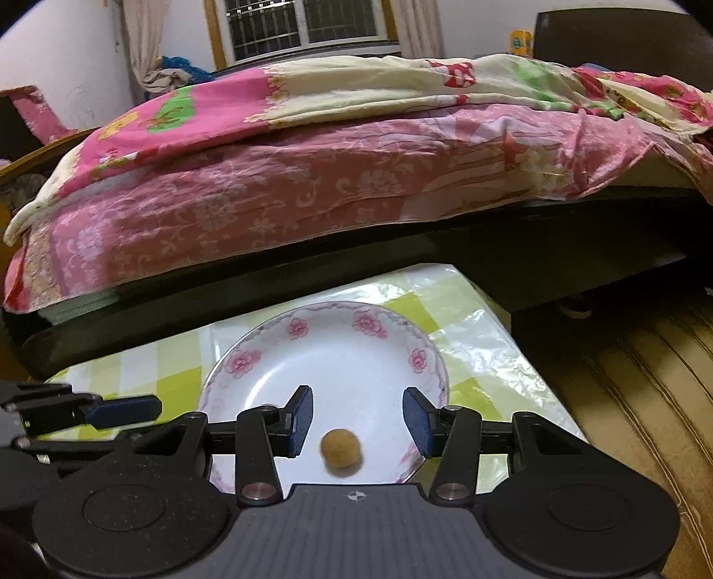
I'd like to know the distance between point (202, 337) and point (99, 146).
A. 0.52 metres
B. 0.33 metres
B.
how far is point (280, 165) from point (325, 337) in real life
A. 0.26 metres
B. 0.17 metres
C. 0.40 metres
B.
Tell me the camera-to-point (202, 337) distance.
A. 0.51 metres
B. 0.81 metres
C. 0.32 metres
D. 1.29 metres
C.
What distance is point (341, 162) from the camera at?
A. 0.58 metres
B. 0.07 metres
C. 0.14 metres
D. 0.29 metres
D.
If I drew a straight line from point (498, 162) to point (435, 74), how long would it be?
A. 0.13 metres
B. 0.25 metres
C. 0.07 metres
A.
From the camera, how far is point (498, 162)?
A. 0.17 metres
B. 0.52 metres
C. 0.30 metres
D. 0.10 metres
C.
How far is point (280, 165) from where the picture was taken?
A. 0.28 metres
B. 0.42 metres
A.
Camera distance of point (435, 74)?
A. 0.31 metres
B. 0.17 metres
A.
